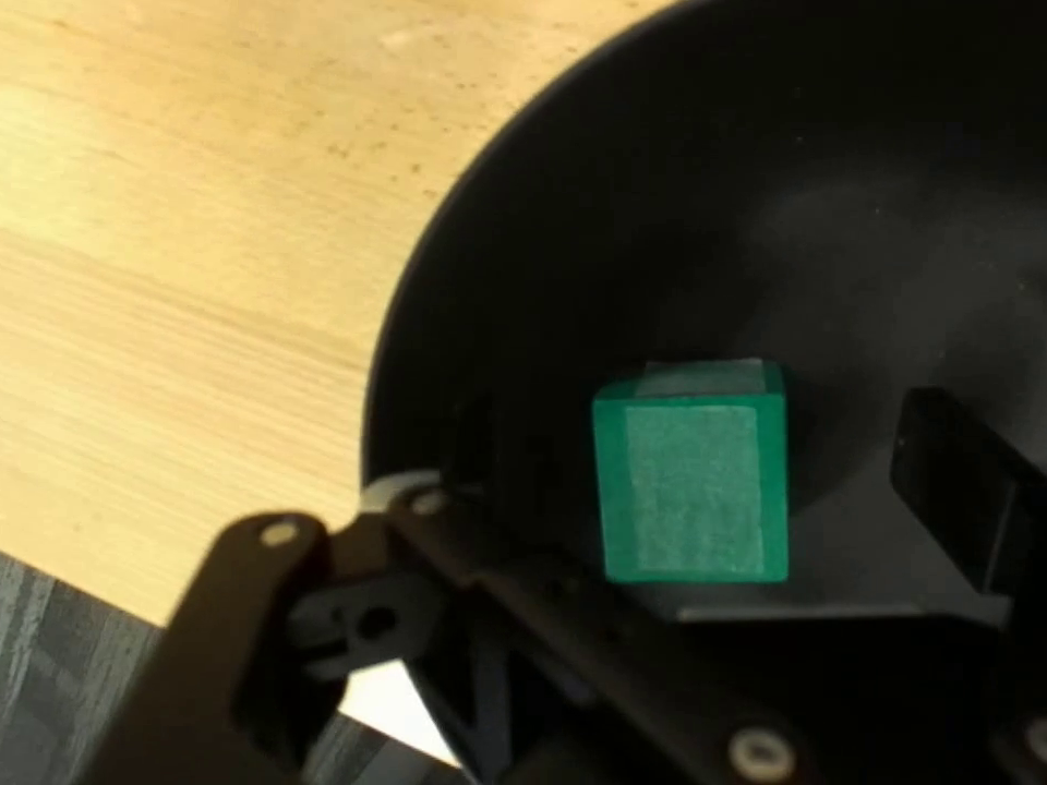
[request] Compute the depth of the green block in camera coordinates.
[reply] Close to 16.1 cm.
[request] For a two-finger grasp, how wide is the green block?
[reply] Something like 3.7 cm.
